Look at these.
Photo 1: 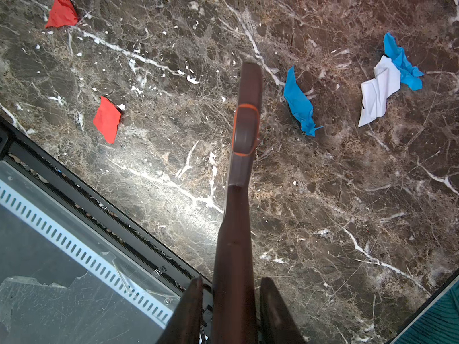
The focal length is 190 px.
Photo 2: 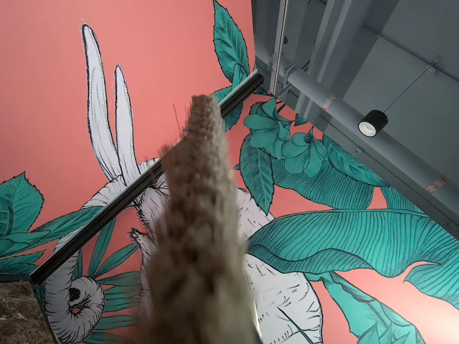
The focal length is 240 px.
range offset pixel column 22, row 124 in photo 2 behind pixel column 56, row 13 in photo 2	5 centimeters
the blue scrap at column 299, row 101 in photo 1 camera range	31 centimeters
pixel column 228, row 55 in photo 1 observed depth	31 centimeters
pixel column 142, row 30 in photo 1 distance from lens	32 centimeters
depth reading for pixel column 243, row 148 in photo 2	78 centimeters
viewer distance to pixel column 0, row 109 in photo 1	34 centimeters
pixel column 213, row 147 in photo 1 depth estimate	33 centimeters
